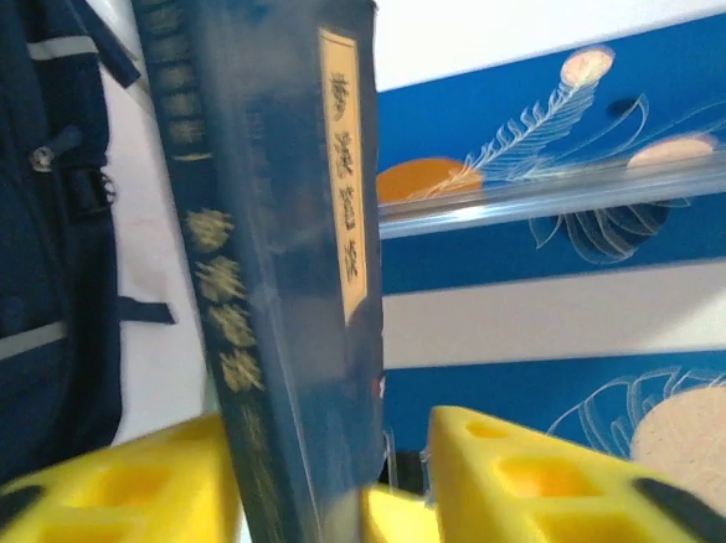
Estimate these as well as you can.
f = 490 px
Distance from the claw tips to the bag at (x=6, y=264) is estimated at 24.3 centimetres.
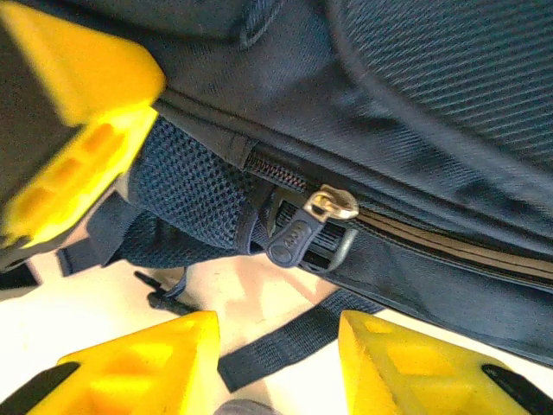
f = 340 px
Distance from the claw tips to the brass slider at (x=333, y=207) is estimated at 4.0 centimetres.
